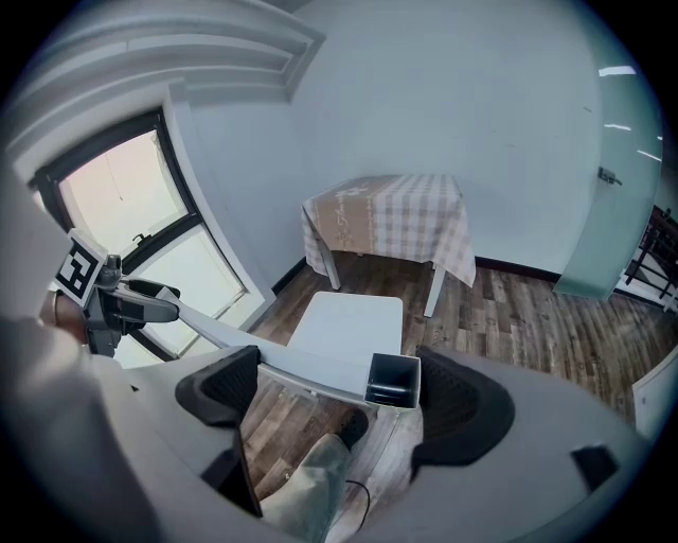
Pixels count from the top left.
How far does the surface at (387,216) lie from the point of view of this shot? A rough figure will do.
about 67 centimeters
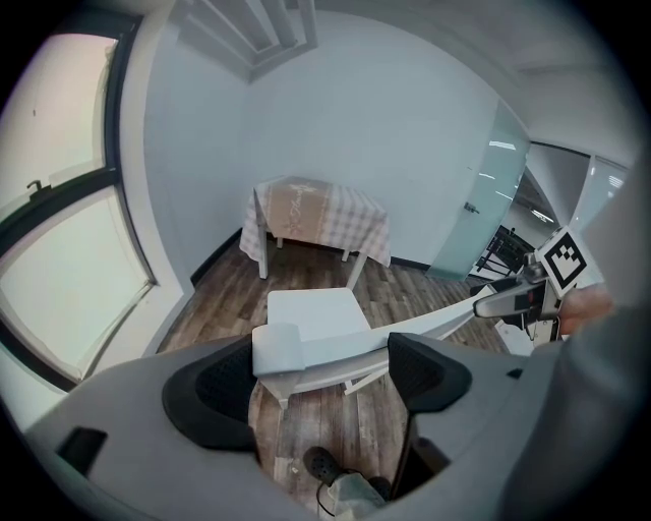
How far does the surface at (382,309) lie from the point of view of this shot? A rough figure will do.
about 125 centimeters
